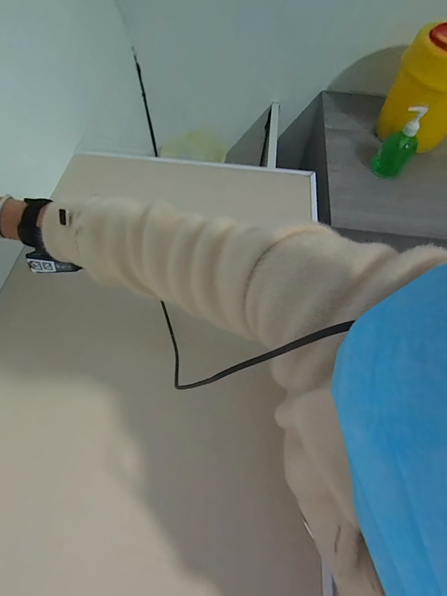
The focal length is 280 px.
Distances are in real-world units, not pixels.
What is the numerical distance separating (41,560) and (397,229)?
93.7cm

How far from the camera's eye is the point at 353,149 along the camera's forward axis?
31.52 inches

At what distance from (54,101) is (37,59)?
0.396 feet

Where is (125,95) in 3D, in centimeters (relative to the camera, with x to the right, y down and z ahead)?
(-33.8, -70.1, 98.4)

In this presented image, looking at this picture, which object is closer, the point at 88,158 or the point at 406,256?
the point at 406,256

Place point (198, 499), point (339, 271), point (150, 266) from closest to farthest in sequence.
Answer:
point (339, 271), point (150, 266), point (198, 499)

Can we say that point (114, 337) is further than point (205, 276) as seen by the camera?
Yes

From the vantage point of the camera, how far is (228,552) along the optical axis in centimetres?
37.5

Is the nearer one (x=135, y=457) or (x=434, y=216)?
(x=135, y=457)

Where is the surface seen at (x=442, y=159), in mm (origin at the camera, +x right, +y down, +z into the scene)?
(600, -378, 777)

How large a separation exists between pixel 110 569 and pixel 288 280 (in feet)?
1.799

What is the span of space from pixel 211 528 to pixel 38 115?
1247 millimetres

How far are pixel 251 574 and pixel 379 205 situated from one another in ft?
2.573

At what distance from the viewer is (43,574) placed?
409 millimetres

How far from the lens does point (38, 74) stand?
86.2 cm

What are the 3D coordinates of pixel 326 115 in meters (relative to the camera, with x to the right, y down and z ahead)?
(0.313, -0.555, 0.863)

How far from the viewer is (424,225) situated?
0.695 meters

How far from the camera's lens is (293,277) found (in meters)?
0.204

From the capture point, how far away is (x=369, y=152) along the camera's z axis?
79.6 centimetres

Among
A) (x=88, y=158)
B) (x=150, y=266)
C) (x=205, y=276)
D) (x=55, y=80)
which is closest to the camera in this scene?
(x=205, y=276)

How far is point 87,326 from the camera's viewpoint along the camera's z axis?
0.668 m

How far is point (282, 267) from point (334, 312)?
0.050 meters

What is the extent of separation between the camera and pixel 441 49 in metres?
0.593
